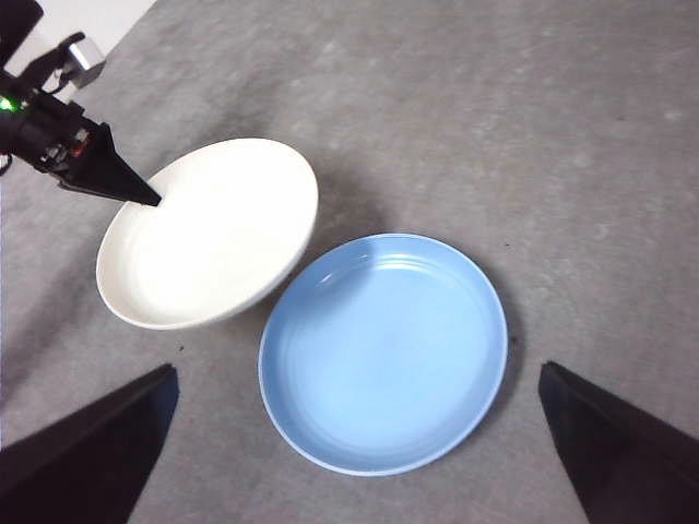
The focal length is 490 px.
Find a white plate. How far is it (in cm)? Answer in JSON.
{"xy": [209, 231], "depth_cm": 44.8}
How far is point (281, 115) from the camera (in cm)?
60.8
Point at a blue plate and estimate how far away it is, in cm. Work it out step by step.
Pixel: (384, 352)
Endpoints: (310, 459), (457, 250)
Size in the image = sqrt((457 - 310)^2 + (459 - 250)^2) = 256 px
Physical size ≈ 19.4 cm
Depth = focal length * physical size / size in the image = 490 * 19.4 / 256 = 37.1 cm
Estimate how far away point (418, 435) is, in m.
0.357
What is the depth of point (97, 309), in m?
0.524
